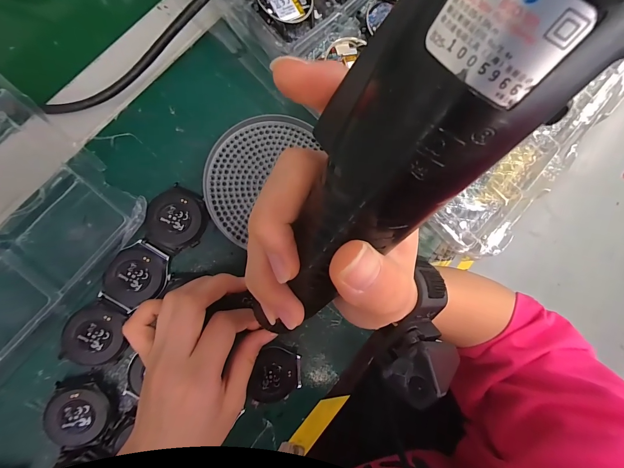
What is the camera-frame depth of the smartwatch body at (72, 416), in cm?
22.5
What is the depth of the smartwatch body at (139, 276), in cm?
23.4
